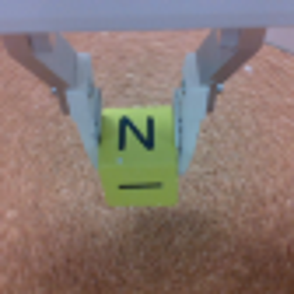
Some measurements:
Query: Set the gripper width for the yellow block: how wide is it? Give it in inches. Tell me briefly.
Result: roughly 1.4 inches
Query: The yellow block length? Give it in inches. Tell me briefly.
Result: Roughly 1.9 inches.
Query: For this image, determine the depth of the yellow block. Give it in inches. Tell me briefly.
Result: Roughly 6.4 inches from the viewpoint.
